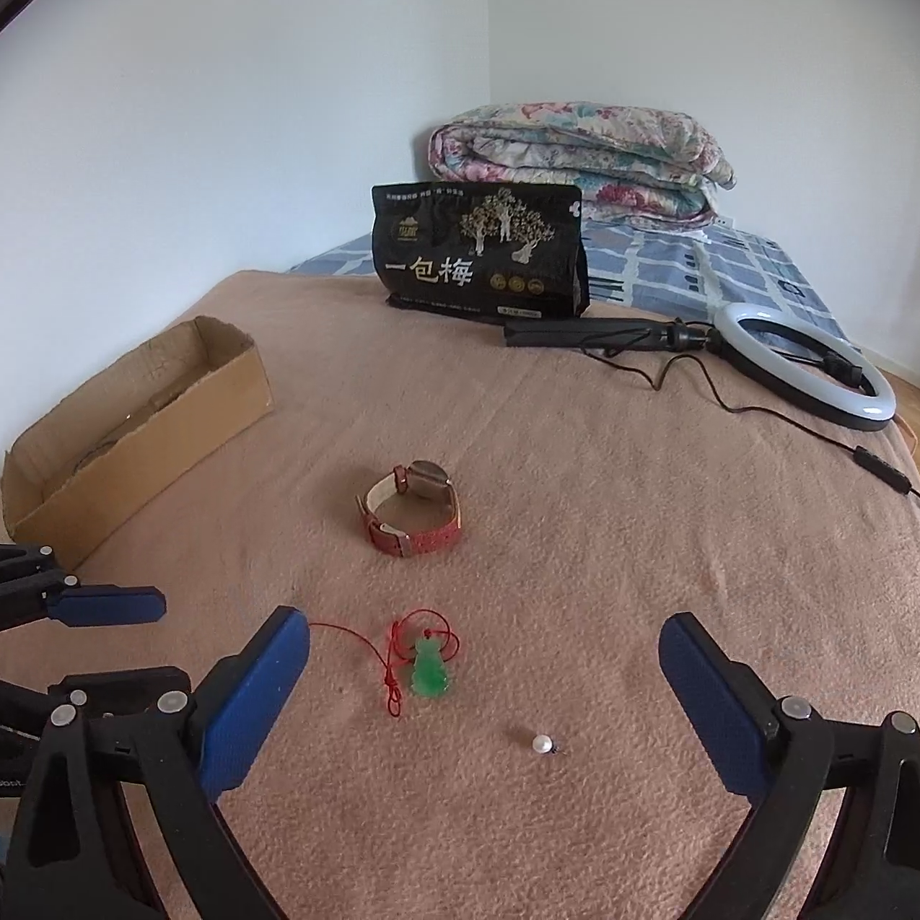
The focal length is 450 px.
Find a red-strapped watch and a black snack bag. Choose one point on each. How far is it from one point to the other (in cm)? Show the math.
Red-strapped watch: pixel (423, 478), depth ≈ 26.4 cm
Black snack bag: pixel (479, 250), depth ≈ 40.5 cm
Difference in the image plane ≈ 23.4 cm
Depth difference = 40.5 − 26.4 = 14.1 cm
Distance = √(difference in the image plane² + depth difference²) = √(23.4² + 14.1²) = 27.3 cm
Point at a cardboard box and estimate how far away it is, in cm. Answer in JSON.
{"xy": [130, 446], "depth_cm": 24.0}
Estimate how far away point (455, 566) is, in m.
0.239
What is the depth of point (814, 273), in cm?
107.6
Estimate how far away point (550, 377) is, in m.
0.374
